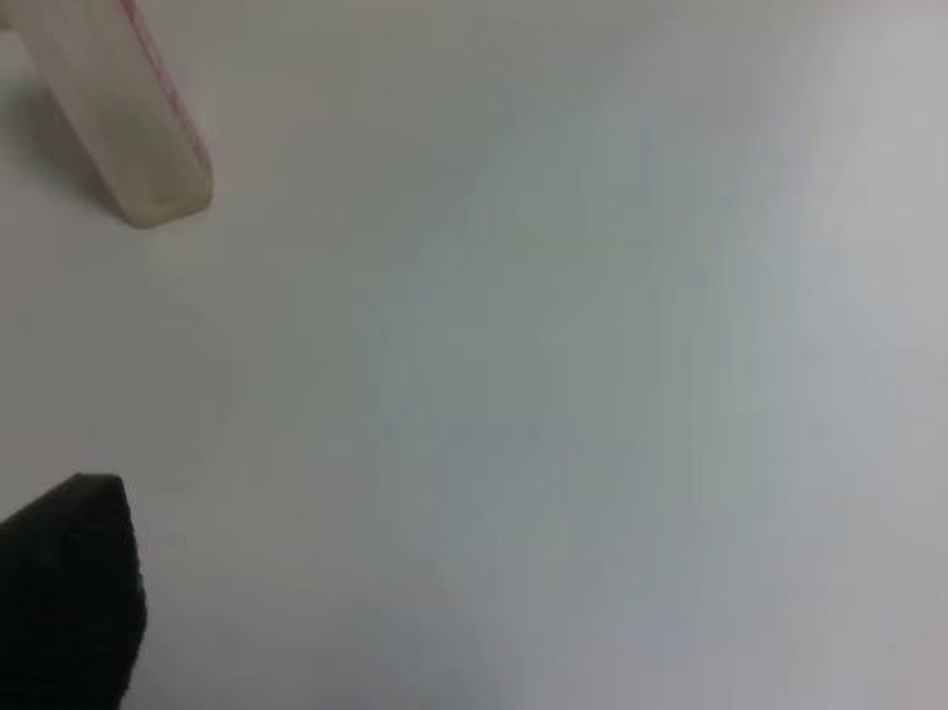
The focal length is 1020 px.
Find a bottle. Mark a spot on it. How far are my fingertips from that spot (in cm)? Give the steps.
Where the fingertips would meet: pixel (578, 571), depth ~ 12.0 cm
Bottle: pixel (70, 5), depth ~ 35.1 cm
Forward = object depth - fingertip depth = 35.1 - 12.0 = 23.1 cm
Right of the fingertips ~ -16.4 cm
Down from the fingertips ~ -13.4 cm
Distance = sqrt(forward**2 + right**2 + down**2) = sqrt(23.1**2 + (-16.4)**2 + (-13.4)**2) = 31.3 cm
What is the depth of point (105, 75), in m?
0.373
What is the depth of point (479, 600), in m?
0.335
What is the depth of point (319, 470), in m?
0.366
